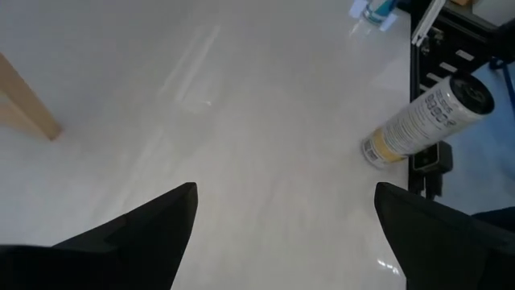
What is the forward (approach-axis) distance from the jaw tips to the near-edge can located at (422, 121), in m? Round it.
Roughly 0.19m ahead of the tips.

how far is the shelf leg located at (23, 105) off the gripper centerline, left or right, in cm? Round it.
It's 22cm left.

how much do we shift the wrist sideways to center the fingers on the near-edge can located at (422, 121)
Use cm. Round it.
Should be 18cm right.

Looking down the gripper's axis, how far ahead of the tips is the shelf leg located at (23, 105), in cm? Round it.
Roughly 14cm.

